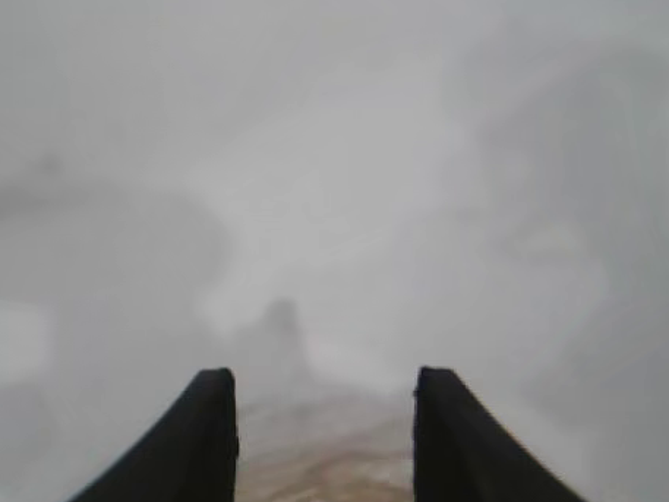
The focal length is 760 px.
The point at 2,12 is at a depth of 26.6 centimeters.
The real-world distance between the point at 565,84 and the point at 378,365 is approximately 12.9 centimeters.
The scene depth at the point at 432,183 is 27.8 centimeters.
Measured in 3D, the distance from the point at 621,311 to the point at 432,183 is 8.5 centimeters.
The image puts the point at 578,413 at a depth of 27.8 centimeters.
The 3D distance between the point at 72,359 and the point at 2,12 comes to 12.4 centimeters.
